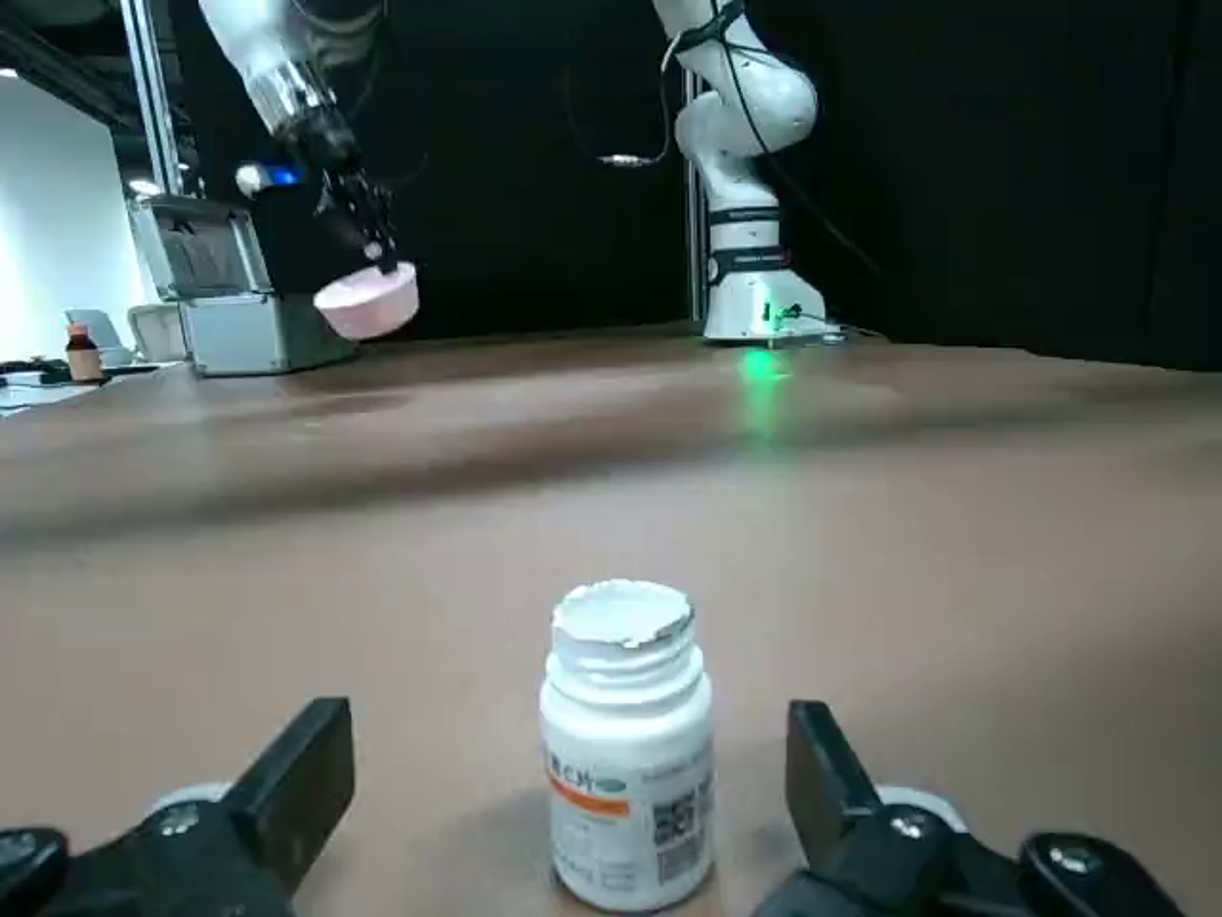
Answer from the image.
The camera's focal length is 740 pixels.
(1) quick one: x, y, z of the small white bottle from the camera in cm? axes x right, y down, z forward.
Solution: (0.2, 4.0, 13.0)
